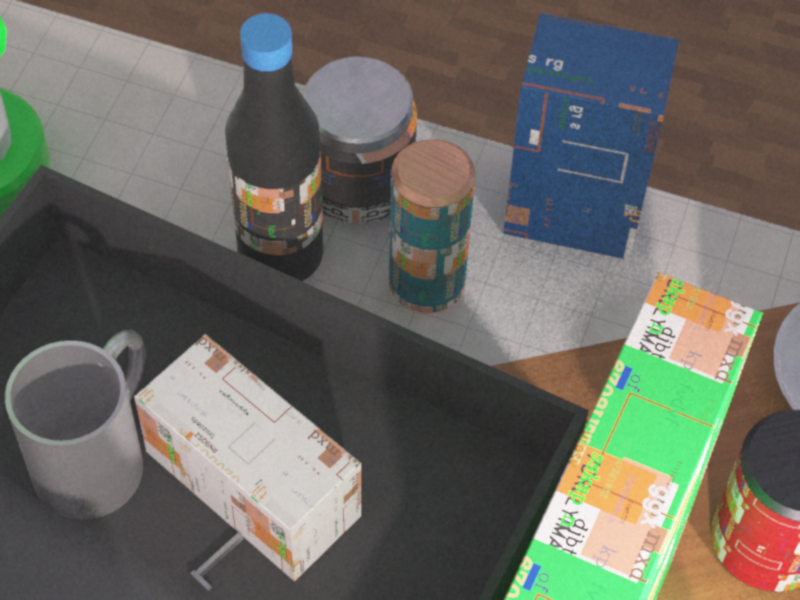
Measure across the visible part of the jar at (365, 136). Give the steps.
Actual span ≈ 11.5 cm
Edges: (352, 57), (379, 219)
Apparent span = √((379 − 352)² + (219 − 57)²) = 164 px
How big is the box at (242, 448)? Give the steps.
Actual span ≈ 15.1 cm
Edges: (159, 375), (341, 534)
Apparent span = √((341 − 159)² + (534 − 375)²) = 242 px
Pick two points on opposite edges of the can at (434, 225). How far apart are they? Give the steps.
Actual span ≈ 5.2 cm
Edges: (390, 224), (470, 227)
Apparent span = √((470 − 390)² + (227 − 224)²) = 80 px
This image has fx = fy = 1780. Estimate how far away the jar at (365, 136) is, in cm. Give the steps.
Depth = focal length × actual span / apparent span = 1780 × 11.5 / 164 = 124.8 cm
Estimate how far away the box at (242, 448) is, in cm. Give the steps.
Depth = focal length × actual span / apparent span = 1780 × 15.1 / 242 = 111.1 cm
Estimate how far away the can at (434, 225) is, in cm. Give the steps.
Depth = focal length × actual span / apparent span = 1780 × 5.2 / 80 = 115.7 cm
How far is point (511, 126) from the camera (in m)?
2.199
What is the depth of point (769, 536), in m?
1.049
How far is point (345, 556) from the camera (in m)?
1.116
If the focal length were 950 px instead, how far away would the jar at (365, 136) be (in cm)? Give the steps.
Depth = focal length × actual span / apparent span = 950 × 11.5 / 164 = 66.6 cm
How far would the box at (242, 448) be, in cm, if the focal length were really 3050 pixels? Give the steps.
Depth = focal length × actual span / apparent span = 3050 × 15.1 / 242 = 190.3 cm
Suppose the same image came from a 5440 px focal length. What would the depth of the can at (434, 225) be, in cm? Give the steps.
Depth = focal length × actual span / apparent span = 5440 × 5.2 / 80 = 353.6 cm
